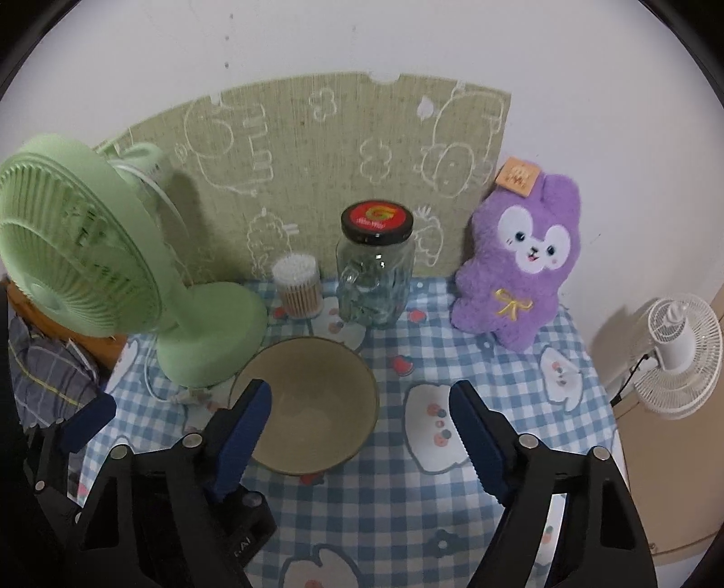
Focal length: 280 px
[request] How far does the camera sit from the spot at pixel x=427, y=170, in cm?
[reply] 28.3 cm
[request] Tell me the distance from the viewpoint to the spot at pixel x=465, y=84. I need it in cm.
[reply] 20.2 cm
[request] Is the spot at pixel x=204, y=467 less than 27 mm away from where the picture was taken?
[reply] no
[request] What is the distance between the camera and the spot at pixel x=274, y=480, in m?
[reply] 0.224 m
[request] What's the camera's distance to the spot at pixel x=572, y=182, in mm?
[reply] 227 mm
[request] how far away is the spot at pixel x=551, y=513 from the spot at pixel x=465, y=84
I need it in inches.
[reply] 17.8 in
